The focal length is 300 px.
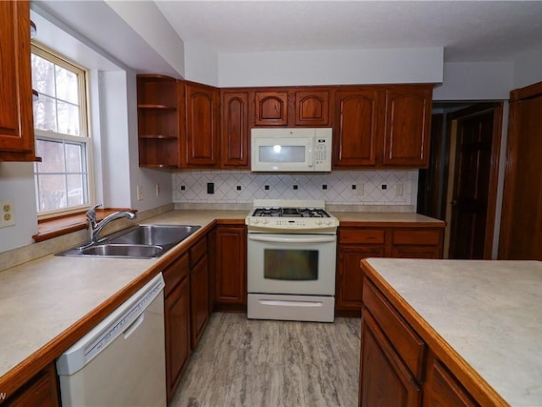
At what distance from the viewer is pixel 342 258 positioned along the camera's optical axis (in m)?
2.62

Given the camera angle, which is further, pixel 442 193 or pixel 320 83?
pixel 442 193

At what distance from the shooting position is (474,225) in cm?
369

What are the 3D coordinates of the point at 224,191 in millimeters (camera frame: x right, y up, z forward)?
(-508, 133, 3201)

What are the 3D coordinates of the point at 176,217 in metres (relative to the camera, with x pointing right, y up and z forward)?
(-0.85, -0.13, 2.63)

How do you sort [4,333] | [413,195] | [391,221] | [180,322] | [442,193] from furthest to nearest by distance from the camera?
[442,193]
[413,195]
[391,221]
[180,322]
[4,333]

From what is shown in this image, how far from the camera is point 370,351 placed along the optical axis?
1.32m

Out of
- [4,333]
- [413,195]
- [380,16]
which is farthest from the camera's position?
[413,195]

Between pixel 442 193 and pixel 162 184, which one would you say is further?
pixel 442 193

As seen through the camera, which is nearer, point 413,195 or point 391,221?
point 391,221

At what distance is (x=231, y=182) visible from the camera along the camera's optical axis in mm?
3191

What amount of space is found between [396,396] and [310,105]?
2.36m

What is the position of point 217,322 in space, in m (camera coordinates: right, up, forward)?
(-0.46, -1.03, 2.56)

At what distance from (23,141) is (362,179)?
111 inches

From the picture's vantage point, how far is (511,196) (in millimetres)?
3062

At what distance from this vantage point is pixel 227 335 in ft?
7.77

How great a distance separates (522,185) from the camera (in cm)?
295

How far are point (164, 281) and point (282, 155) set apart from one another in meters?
1.67

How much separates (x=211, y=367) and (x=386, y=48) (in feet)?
9.64

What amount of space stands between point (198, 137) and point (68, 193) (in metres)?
1.16

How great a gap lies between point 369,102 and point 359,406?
2.37 metres

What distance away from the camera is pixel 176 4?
6.27ft

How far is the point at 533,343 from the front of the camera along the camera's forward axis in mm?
728
